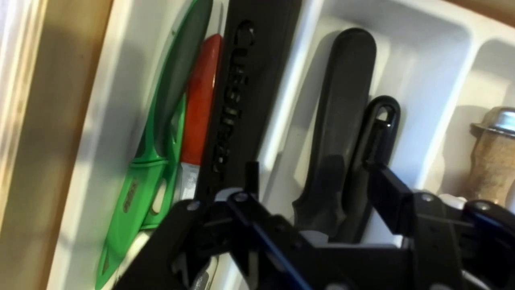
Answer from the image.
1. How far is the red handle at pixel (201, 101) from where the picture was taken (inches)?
about 7.7 inches
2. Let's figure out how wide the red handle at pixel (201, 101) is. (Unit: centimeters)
about 1.7 centimeters
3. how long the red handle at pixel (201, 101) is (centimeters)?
about 8.3 centimeters
